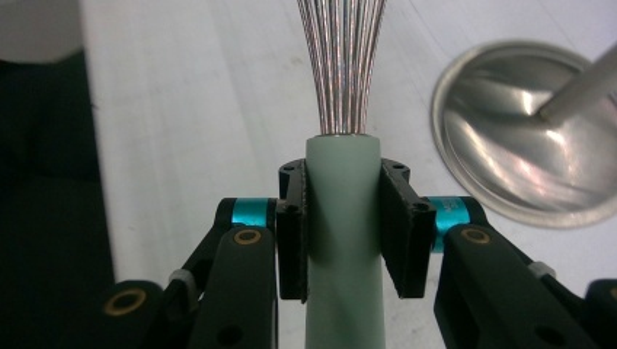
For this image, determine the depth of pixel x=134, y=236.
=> 213mm.
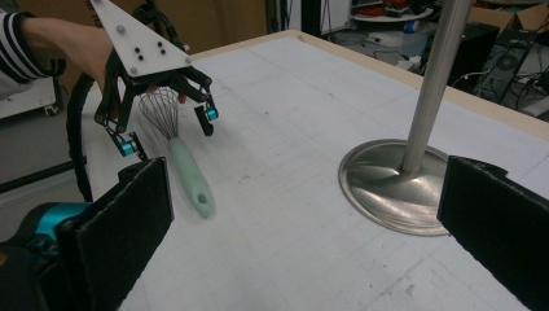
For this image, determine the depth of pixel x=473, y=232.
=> 78mm.
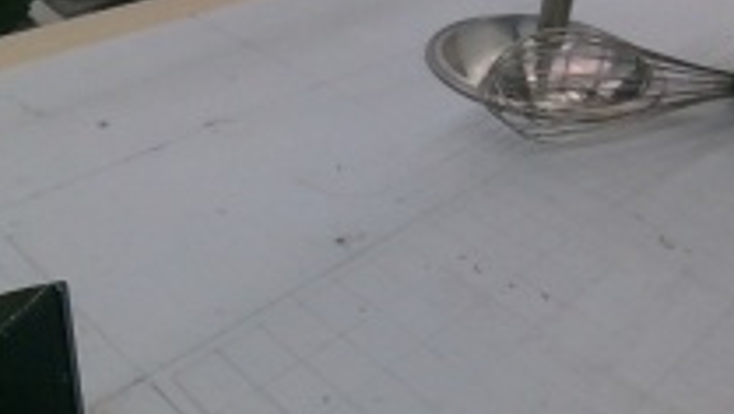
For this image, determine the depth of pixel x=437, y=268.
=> 319mm.
